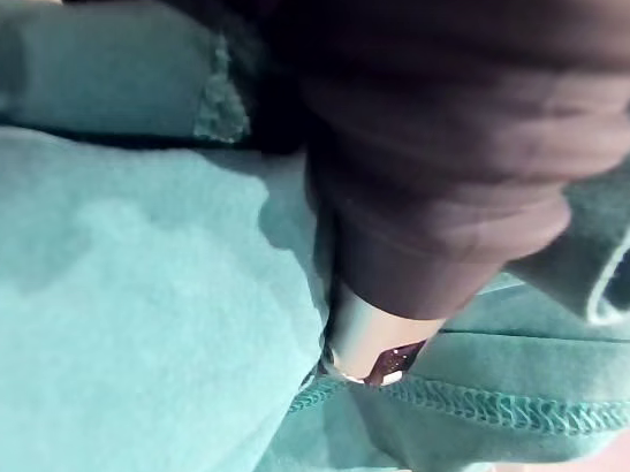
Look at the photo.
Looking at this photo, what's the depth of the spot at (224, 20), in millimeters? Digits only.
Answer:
60
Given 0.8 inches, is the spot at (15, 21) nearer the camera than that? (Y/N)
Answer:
N
